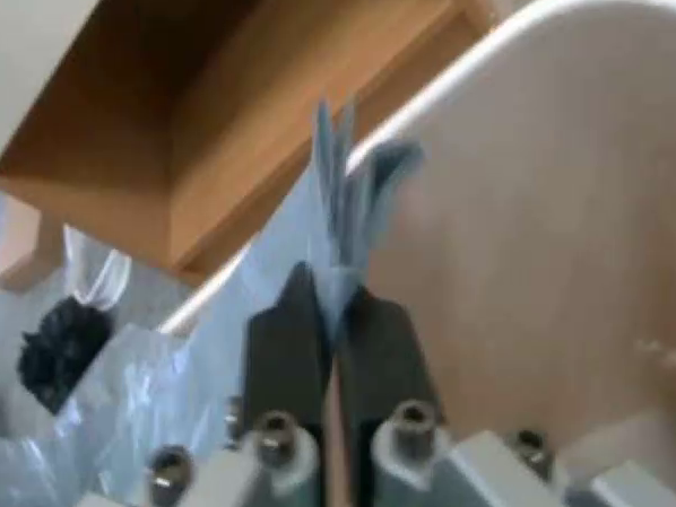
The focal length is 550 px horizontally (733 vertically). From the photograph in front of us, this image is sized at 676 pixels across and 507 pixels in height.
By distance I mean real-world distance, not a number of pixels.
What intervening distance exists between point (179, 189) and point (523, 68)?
53.6 centimetres

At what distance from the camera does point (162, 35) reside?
74.9 cm

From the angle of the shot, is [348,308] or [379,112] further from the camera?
[379,112]

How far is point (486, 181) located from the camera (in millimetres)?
194

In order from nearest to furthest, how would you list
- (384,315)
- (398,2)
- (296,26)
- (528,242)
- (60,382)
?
1. (384,315)
2. (528,242)
3. (398,2)
4. (296,26)
5. (60,382)

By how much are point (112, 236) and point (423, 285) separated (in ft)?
1.404

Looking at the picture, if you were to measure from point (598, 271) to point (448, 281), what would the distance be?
0.197ft

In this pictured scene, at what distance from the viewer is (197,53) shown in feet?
2.276

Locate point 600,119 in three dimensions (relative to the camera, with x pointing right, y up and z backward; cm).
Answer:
(7.8, 3.0, -17.4)

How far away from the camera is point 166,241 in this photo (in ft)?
2.021

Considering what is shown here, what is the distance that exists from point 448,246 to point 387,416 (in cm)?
12.2

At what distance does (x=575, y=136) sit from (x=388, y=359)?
0.343 feet

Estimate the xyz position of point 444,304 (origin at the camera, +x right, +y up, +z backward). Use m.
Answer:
(0.044, -0.016, -0.238)

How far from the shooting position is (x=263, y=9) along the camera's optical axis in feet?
2.039

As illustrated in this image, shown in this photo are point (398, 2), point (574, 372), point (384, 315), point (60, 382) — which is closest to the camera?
point (384, 315)

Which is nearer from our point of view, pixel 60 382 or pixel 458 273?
pixel 458 273

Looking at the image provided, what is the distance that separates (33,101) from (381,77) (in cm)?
29.3

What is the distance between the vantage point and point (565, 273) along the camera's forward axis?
23.4cm

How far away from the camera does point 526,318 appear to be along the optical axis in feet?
0.836

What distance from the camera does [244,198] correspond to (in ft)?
1.851

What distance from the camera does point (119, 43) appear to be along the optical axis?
0.676 m

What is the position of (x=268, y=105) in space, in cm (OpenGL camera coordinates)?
(-7.4, 11.6, -57.1)
